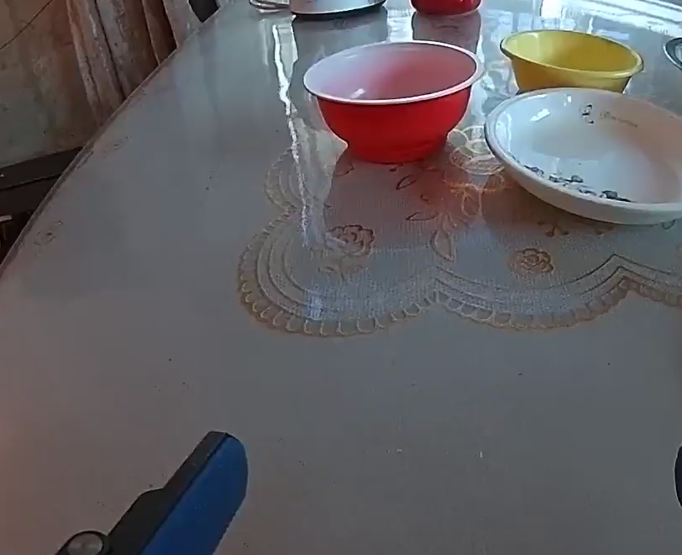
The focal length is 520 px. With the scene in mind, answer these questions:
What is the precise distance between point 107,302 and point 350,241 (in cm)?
13.7

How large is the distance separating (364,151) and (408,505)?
8.37 inches

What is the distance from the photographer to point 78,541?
73 millimetres

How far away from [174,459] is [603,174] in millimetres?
275

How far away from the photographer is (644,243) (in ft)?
0.76

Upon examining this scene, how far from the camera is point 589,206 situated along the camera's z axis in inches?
9.14

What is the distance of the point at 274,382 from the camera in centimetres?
20.7

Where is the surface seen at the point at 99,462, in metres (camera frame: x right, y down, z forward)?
(-0.105, 0.075, 0.190)

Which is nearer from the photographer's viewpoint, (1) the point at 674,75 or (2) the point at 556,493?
(2) the point at 556,493

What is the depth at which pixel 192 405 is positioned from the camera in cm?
20.5

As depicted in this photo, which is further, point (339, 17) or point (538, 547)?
point (339, 17)

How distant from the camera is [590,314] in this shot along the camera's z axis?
0.20 meters

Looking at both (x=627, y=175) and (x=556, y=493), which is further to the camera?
(x=627, y=175)

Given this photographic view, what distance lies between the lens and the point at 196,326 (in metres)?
0.24

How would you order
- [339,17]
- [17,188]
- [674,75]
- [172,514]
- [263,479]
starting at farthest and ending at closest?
[17,188] → [339,17] → [674,75] → [263,479] → [172,514]

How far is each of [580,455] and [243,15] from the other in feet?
2.37

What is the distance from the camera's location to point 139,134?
1.363 ft

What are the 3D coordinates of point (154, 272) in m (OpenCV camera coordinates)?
(-0.105, -0.003, 0.273)

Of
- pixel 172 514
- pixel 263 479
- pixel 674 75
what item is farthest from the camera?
pixel 674 75

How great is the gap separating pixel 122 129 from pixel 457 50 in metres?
0.31

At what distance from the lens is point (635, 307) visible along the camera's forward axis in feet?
0.66

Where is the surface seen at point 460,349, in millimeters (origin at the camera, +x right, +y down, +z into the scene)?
(48, 30, 205)

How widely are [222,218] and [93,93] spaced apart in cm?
109.0
